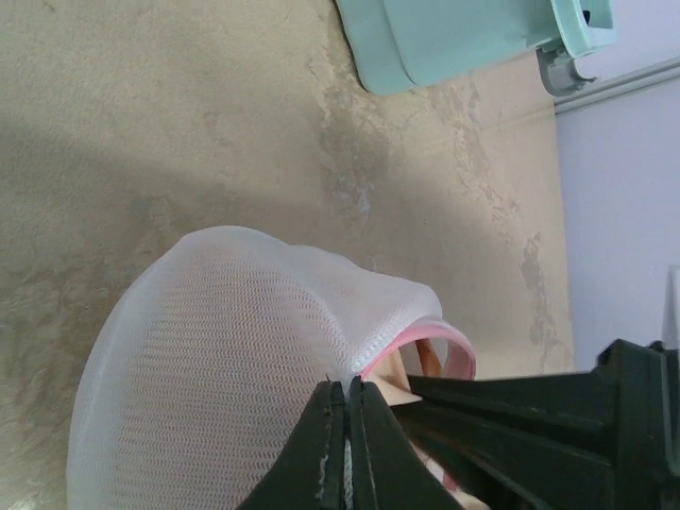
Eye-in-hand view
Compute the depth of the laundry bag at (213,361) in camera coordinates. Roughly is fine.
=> ~11cm
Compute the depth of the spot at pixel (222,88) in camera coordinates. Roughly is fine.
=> ~21cm
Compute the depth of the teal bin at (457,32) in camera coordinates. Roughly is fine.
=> ~24cm
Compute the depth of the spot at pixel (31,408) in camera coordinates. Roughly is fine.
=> ~14cm
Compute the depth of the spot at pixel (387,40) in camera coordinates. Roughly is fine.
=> ~27cm
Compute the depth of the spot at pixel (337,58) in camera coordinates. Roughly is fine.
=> ~29cm
